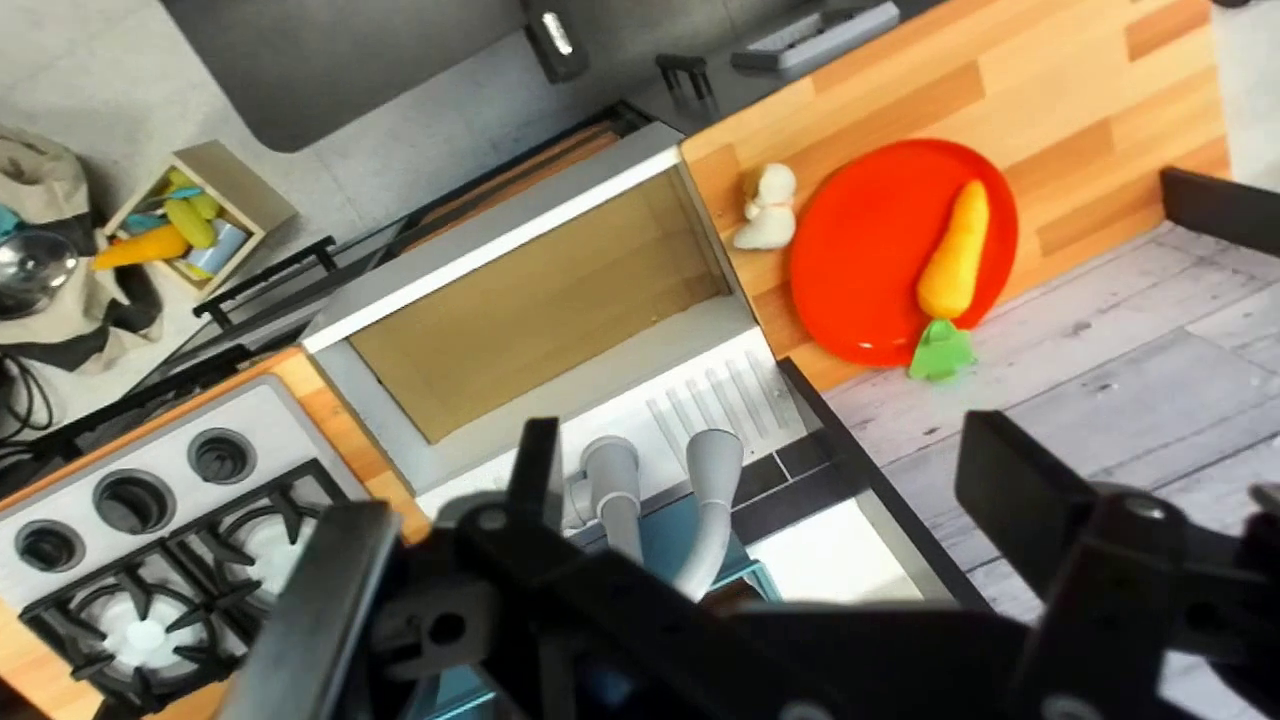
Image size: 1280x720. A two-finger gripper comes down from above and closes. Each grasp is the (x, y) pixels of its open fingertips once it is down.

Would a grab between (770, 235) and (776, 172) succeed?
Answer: No

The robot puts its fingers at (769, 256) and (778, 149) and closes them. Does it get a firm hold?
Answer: Yes

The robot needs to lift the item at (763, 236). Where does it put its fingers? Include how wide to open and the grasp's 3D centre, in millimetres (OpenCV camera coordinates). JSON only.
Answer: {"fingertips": [[731, 205], [799, 205]], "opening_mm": 52, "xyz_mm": [93, -116, 547]}

